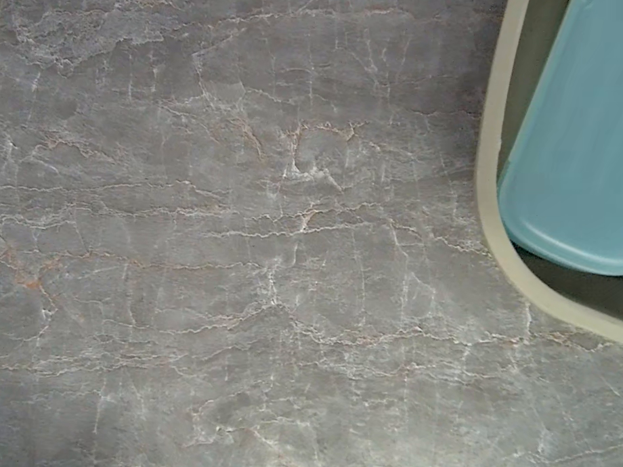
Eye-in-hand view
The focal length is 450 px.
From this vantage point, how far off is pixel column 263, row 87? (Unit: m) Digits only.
0.280
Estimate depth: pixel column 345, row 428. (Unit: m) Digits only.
0.264
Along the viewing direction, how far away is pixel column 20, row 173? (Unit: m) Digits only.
0.300
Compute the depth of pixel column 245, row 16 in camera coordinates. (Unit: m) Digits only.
0.284
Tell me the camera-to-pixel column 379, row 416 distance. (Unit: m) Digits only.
0.262
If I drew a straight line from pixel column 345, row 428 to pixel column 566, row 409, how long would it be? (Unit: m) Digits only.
0.125
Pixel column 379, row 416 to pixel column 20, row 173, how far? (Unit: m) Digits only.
0.266
